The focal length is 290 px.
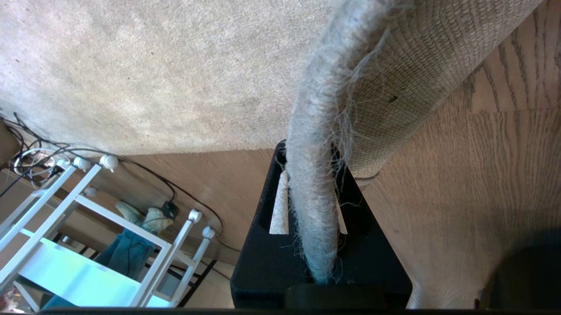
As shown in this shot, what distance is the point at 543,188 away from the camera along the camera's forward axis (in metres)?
0.36

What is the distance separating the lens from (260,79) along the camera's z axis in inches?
14.97

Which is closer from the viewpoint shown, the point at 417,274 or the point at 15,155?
the point at 417,274

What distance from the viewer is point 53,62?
1.770ft

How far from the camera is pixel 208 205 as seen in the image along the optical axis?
3.044 ft

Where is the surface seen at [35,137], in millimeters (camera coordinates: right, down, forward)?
(-826, -86, 957)

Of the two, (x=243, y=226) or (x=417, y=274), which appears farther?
(x=243, y=226)

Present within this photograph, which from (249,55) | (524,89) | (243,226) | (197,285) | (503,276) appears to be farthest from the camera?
(197,285)

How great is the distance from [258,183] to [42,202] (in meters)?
0.77

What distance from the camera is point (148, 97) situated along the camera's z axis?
0.52 m

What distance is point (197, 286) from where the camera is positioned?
163.0 cm

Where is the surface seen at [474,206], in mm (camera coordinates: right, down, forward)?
(307, 69, 445)

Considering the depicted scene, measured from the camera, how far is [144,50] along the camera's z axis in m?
0.42

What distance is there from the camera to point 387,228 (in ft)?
2.01

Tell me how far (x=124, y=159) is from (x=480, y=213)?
0.89 meters

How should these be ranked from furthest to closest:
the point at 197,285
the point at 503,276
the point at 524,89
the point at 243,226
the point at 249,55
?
the point at 197,285, the point at 243,226, the point at 503,276, the point at 249,55, the point at 524,89

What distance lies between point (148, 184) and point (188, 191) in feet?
0.65

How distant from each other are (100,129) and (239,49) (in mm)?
553

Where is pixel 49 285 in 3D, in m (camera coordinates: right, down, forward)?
(-0.875, 0.465, 1.077)

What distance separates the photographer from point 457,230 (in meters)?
0.52

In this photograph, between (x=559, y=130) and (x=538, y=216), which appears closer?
(x=559, y=130)

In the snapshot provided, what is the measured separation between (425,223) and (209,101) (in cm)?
45.3

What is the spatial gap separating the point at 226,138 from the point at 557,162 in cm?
46.9
